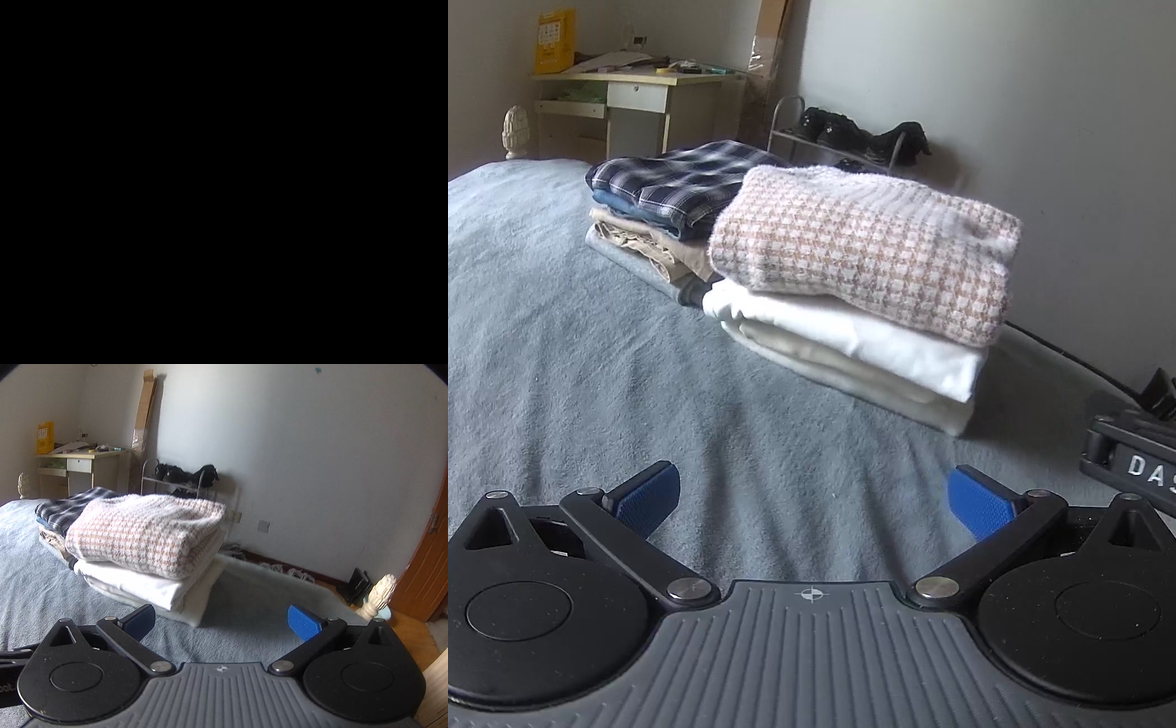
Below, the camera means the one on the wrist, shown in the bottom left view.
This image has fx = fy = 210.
lens-to-houndstooth sweater at column 148, row 535 distance - 29.7 centimetres
lens-to-spot at column 376, row 453 distance - 110.2 centimetres
lens-to-spot at column 89, row 414 distance - 127.1 centimetres
lens-to-spot at column 196, row 402 distance - 120.2 centimetres
lens-to-spot at column 122, row 576 distance - 32.3 centimetres
lens-to-spot at column 77, row 522 distance - 34.0 centimetres
the spot at column 347, row 491 / the houndstooth sweater at column 148, row 535 distance - 150.2 centimetres
the spot at column 288, row 524 z-depth - 150.8 centimetres
